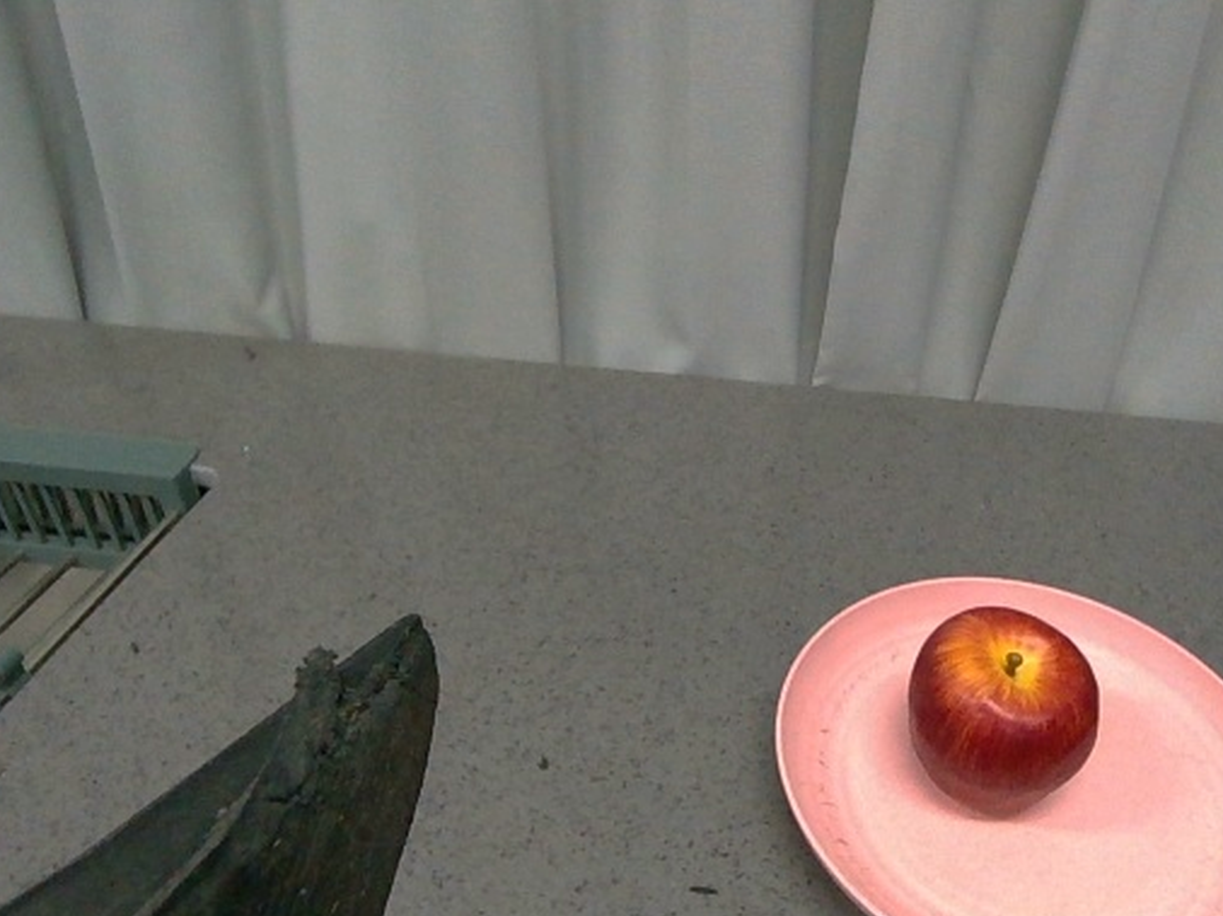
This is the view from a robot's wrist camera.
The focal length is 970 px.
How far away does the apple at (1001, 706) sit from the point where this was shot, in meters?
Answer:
0.387 m
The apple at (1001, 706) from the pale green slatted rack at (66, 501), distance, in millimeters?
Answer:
611 mm
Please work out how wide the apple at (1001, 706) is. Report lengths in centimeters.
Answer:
7.6 cm
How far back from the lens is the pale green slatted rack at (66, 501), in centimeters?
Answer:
63.5 cm
